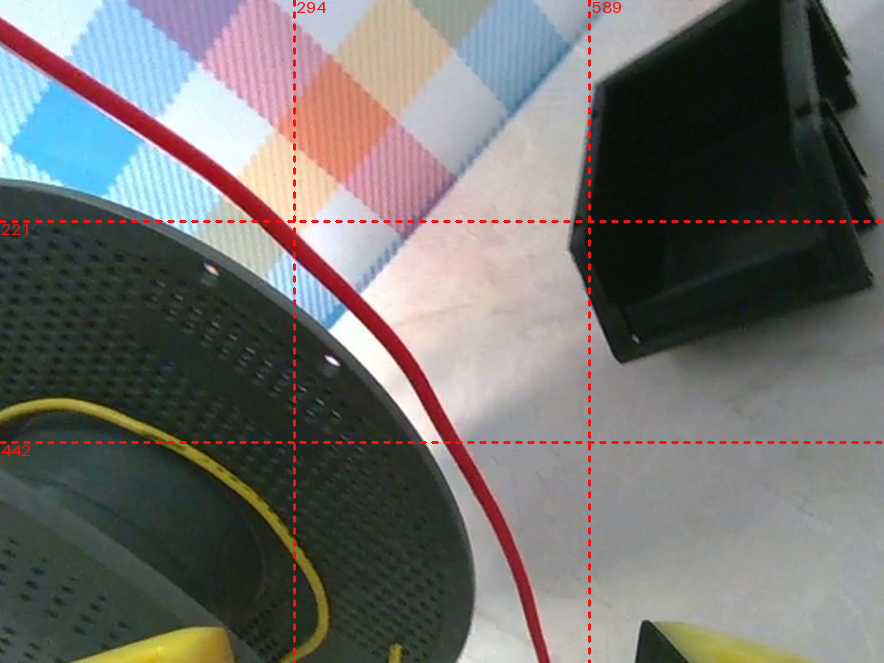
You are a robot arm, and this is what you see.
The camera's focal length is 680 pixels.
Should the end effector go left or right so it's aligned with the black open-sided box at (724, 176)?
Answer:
right
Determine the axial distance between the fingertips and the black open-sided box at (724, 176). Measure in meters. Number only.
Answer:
0.359
